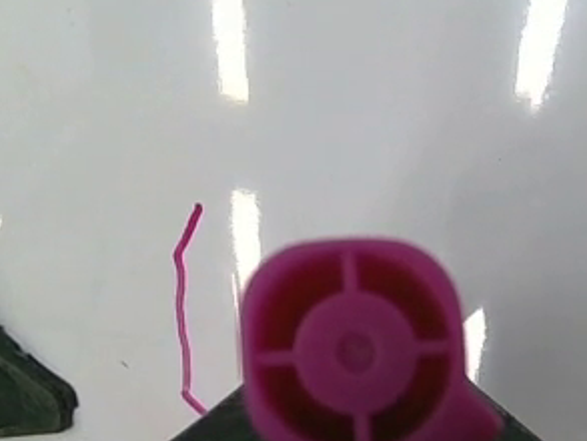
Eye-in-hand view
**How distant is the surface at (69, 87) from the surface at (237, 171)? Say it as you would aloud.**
six centimetres

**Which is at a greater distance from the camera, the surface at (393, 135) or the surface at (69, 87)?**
the surface at (69, 87)

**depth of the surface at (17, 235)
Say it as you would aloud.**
twenty-five centimetres

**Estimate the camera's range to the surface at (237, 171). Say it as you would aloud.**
twenty-one centimetres

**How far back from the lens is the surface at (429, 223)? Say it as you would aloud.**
nineteen centimetres

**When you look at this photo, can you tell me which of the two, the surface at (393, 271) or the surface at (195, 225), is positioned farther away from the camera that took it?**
the surface at (195, 225)

